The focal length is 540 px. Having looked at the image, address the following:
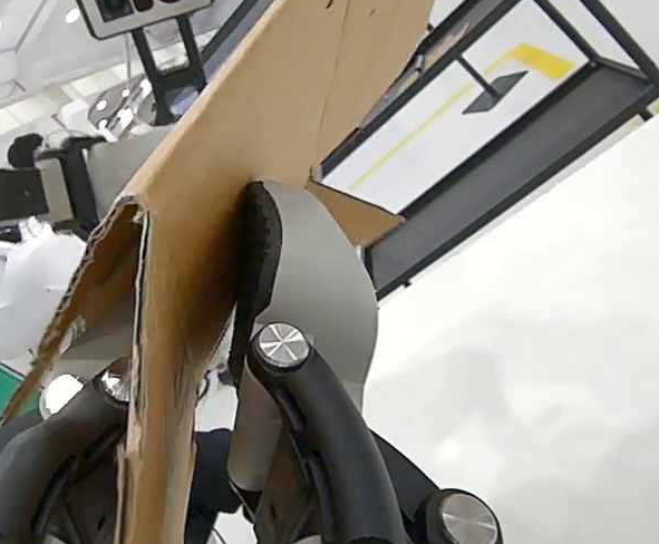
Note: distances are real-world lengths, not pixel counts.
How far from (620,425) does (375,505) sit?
0.929 ft

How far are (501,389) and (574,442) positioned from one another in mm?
67

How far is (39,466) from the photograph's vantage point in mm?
70

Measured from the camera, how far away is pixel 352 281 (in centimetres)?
11.0

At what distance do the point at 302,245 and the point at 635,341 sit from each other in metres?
0.29

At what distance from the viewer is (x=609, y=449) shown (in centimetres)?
30.7

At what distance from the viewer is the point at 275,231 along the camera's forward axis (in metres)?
0.11

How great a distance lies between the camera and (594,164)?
481mm

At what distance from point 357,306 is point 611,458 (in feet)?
0.83

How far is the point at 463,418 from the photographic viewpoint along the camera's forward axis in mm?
390

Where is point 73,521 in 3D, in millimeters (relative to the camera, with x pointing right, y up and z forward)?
(-37, -37, 73)

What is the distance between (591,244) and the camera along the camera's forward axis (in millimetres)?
421

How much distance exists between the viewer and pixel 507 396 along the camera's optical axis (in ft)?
1.24

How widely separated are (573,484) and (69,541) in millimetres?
293

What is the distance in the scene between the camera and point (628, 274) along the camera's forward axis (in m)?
0.38

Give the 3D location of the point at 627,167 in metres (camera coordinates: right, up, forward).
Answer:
(0.222, 0.078, 0.450)

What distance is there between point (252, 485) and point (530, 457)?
27.8cm

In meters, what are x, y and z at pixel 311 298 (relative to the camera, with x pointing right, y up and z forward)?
(-0.005, -0.006, 0.104)
